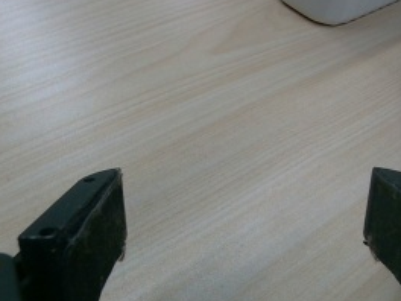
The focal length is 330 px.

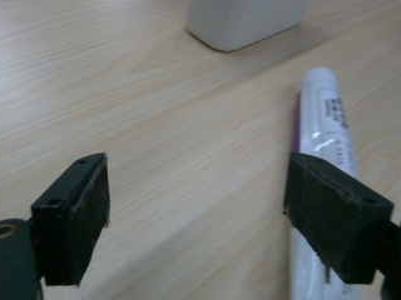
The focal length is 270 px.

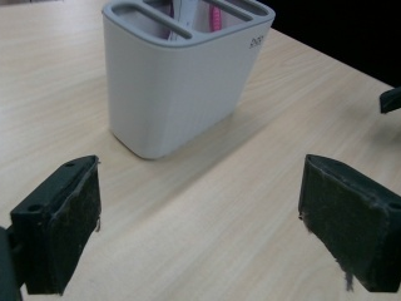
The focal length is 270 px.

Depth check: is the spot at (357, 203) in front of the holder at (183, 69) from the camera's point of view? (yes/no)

Yes

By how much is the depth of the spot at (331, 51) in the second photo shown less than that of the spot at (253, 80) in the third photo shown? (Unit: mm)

84 mm

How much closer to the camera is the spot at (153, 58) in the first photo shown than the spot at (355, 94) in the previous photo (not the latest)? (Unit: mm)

44 mm

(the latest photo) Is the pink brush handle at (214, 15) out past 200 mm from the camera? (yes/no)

Yes

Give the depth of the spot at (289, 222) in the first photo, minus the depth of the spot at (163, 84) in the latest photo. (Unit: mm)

-46 mm

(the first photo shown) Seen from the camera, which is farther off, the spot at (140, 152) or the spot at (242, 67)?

The spot at (242, 67)

